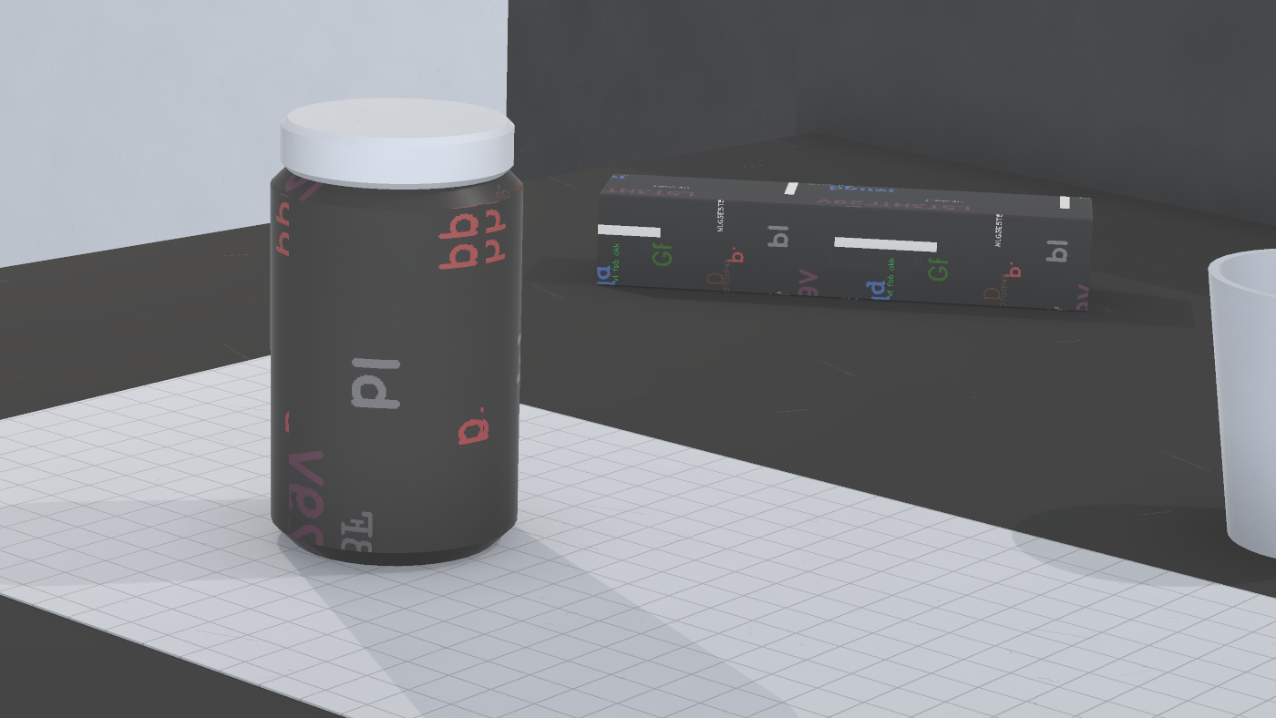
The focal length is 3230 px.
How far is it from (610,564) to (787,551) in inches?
2.20

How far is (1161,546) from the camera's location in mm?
996

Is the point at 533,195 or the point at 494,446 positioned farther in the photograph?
the point at 533,195

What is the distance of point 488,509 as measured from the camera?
37.77 inches

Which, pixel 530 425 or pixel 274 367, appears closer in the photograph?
pixel 274 367

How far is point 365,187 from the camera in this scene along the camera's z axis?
0.925 metres

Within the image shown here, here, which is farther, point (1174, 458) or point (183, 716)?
point (1174, 458)

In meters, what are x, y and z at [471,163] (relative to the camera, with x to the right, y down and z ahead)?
(-0.048, -0.056, 0.930)

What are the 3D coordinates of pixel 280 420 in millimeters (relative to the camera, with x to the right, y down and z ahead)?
(-106, 18, 957)

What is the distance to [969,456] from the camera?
108.7cm

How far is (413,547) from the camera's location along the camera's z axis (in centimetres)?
94.8

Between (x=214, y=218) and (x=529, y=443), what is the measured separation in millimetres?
2946

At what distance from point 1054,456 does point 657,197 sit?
0.269 m

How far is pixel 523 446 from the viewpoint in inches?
42.59

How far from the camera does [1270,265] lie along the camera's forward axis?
101.9 centimetres

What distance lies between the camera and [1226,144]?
1.475 m

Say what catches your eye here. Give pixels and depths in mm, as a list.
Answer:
- jar (396, 330): 931 mm

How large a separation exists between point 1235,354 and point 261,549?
300 millimetres
